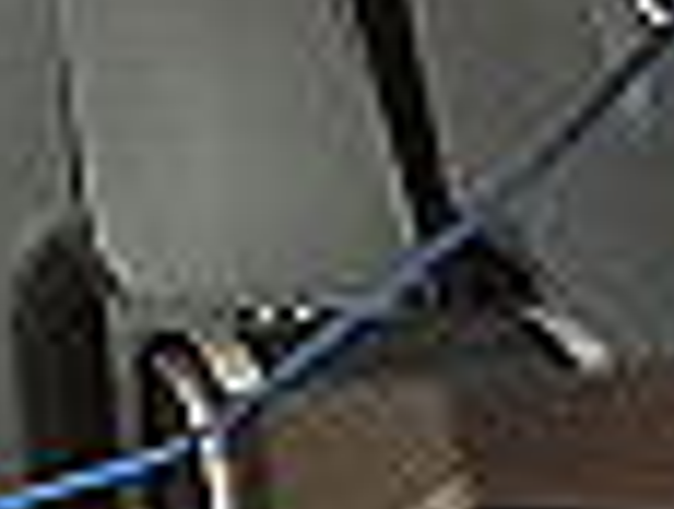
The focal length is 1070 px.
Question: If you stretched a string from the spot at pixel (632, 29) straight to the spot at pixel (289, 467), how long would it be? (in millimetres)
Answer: ~401 millimetres

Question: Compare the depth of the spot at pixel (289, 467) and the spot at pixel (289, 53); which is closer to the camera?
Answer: the spot at pixel (289, 467)

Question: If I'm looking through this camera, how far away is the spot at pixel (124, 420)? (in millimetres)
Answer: ~378 millimetres

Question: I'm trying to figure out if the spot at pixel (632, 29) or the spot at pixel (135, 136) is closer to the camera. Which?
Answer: the spot at pixel (135, 136)

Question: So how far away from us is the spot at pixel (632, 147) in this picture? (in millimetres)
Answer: ~626 millimetres

